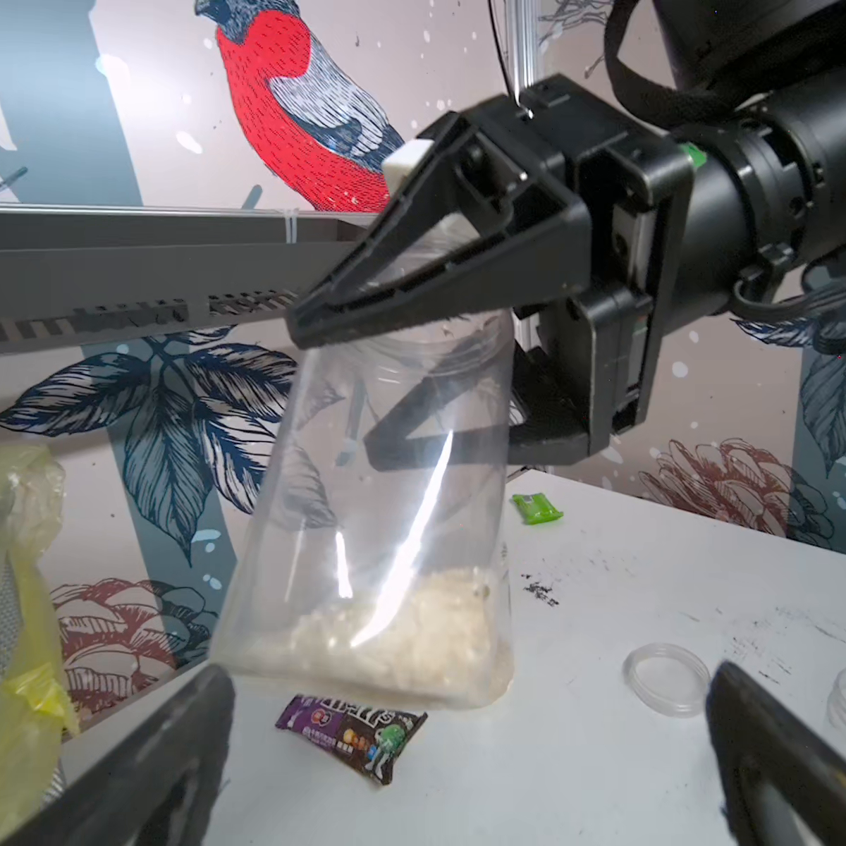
hand lateral shift for the purple sweet packet @ x=352, y=732: left 9.1 cm
gripper approach offset of the purple sweet packet @ x=352, y=732: 17.4 cm
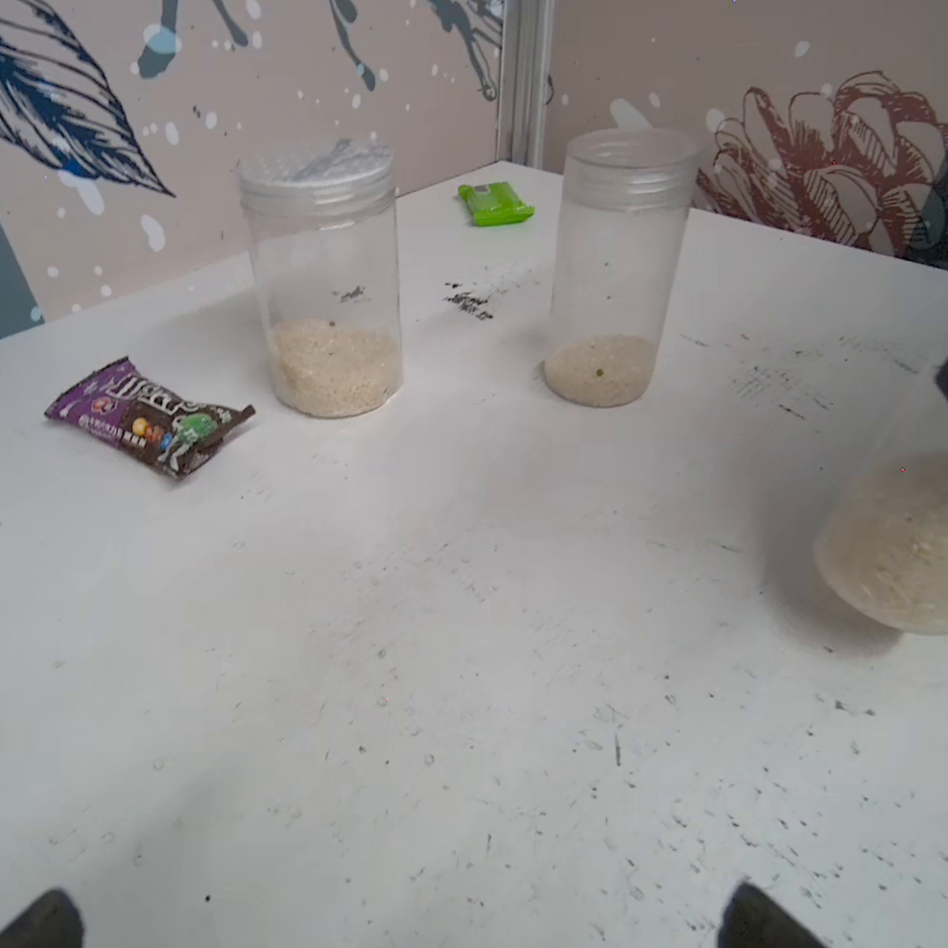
hand lateral shift for the little rice: left 3.4 cm
gripper approach offset of the little rice: 31.0 cm
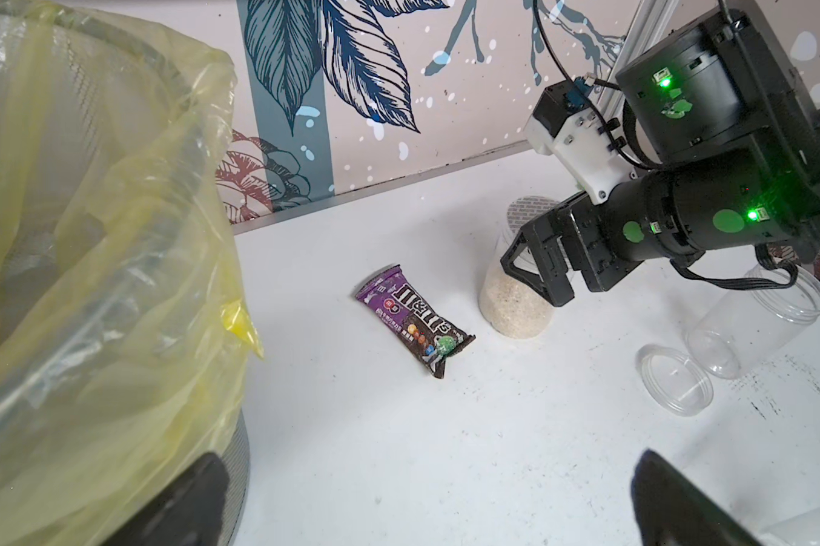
hand lateral shift for the slim jars @ x=754, y=322: right 31.7 cm
gripper approach offset of the slim jars @ x=754, y=322: 25.3 cm
